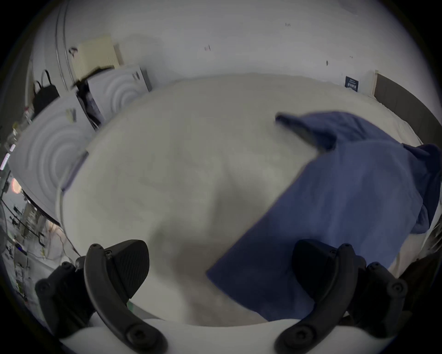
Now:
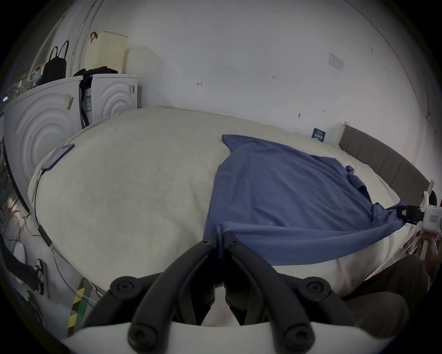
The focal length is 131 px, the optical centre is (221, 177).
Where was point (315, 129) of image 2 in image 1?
[347, 78]
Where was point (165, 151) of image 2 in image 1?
[180, 121]
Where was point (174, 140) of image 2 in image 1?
[190, 106]
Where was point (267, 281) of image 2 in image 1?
on the gripper
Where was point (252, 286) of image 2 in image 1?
on the gripper
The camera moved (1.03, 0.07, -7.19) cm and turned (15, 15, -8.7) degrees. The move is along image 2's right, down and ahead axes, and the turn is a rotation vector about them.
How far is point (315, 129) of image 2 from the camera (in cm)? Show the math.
In image 1: (347, 78)
Lens distortion: too large to triangulate
Estimated depth ≈ 109.2 cm
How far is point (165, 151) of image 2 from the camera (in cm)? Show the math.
In image 1: (180, 121)
Lens distortion: too large to triangulate
Estimated depth ≈ 30.1 cm
